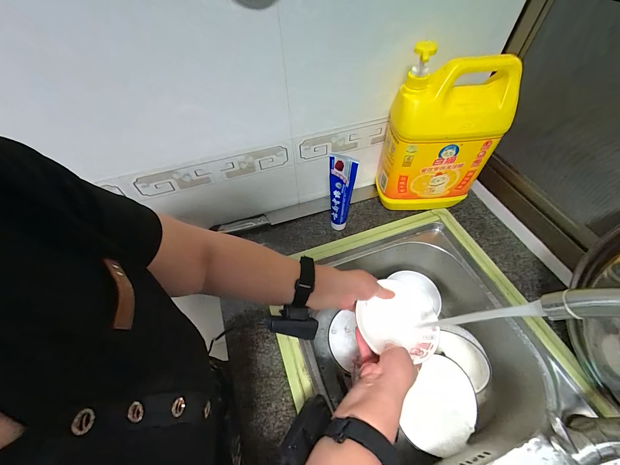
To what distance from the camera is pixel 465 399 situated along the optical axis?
18.30 inches

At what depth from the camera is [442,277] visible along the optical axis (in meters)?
0.60

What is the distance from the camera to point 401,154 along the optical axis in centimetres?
48.2

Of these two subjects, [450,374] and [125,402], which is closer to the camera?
[125,402]

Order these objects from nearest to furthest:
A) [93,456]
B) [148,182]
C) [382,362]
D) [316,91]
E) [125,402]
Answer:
[93,456]
[125,402]
[382,362]
[316,91]
[148,182]

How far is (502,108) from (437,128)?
0.10 metres

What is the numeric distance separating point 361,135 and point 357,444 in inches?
19.41

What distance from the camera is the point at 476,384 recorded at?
509 millimetres

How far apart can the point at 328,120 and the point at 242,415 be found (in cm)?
50.4

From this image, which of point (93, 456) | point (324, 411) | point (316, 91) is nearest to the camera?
point (93, 456)

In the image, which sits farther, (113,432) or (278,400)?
(278,400)

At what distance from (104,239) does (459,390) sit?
1.875ft

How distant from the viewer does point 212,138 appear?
438mm

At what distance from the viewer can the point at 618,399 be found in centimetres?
37.4

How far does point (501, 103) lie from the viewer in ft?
1.39

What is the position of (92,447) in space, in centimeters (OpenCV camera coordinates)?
(-11.9, 11.7, 14.5)

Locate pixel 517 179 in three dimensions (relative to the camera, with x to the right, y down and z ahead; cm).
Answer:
(41.9, -10.7, 53.6)

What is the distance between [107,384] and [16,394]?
0.04 m

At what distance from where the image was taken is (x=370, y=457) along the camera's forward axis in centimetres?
25.1

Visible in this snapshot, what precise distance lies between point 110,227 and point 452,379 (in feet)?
1.85

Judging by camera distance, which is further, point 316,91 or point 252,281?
point 316,91

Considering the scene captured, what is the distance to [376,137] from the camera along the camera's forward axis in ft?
1.81

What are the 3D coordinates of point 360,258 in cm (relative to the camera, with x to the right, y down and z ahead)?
(10.7, 5.6, 56.7)
